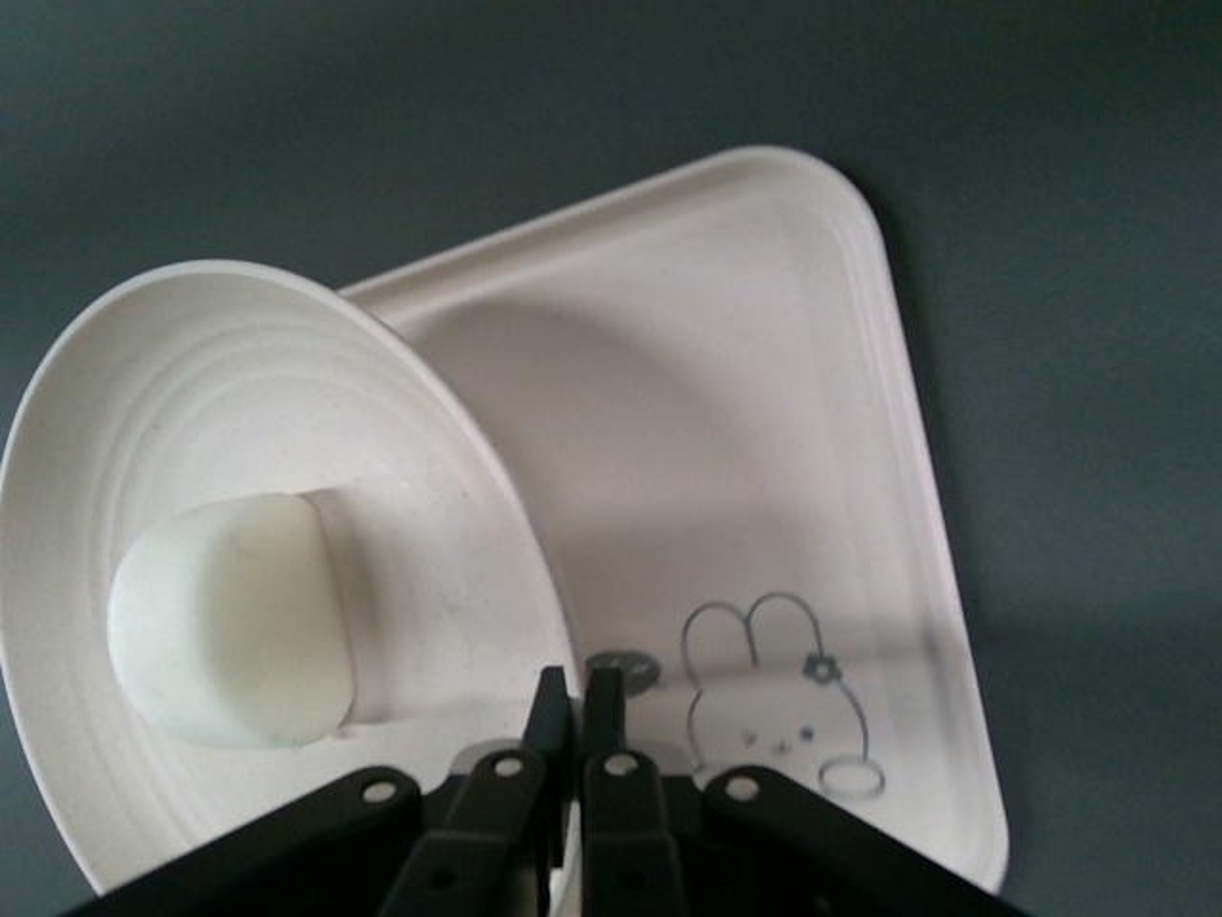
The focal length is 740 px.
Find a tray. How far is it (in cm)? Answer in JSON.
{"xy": [764, 383], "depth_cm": 21.1}
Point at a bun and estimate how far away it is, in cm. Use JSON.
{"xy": [231, 619], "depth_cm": 18.3}
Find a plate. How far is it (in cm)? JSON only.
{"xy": [251, 383], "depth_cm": 17.5}
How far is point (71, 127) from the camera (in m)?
0.29
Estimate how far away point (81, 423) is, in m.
0.18
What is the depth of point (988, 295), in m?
0.19
